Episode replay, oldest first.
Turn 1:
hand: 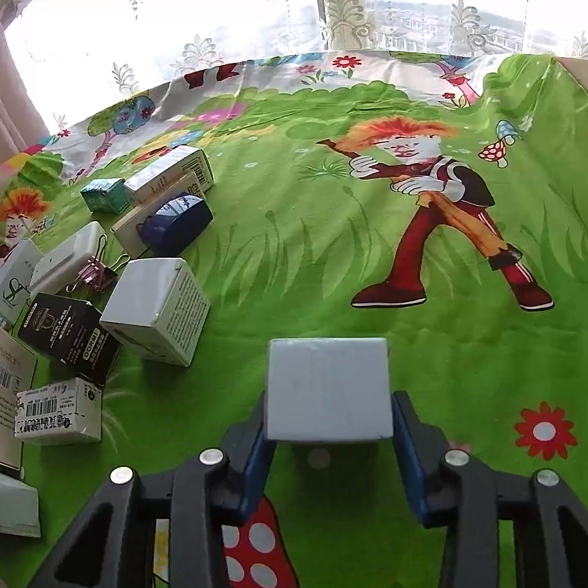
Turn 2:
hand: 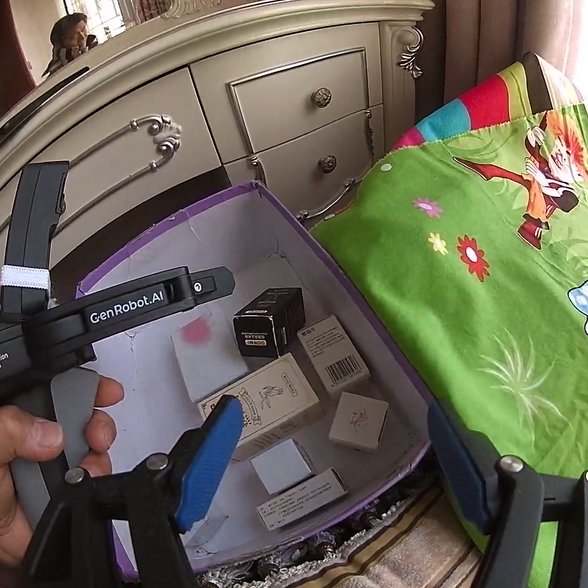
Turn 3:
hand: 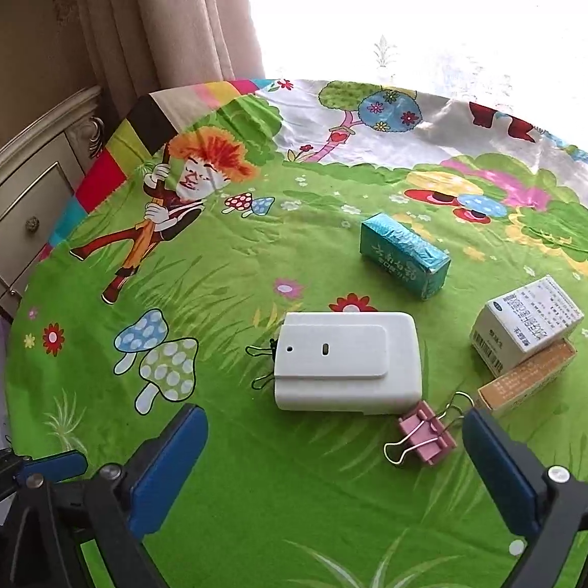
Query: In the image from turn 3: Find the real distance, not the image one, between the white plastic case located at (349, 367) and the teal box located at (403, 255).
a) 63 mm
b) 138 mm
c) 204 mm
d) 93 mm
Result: d) 93 mm
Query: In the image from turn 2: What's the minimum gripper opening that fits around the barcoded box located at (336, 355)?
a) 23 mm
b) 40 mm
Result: b) 40 mm
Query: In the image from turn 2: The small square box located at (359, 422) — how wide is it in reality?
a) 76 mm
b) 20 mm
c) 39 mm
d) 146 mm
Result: c) 39 mm
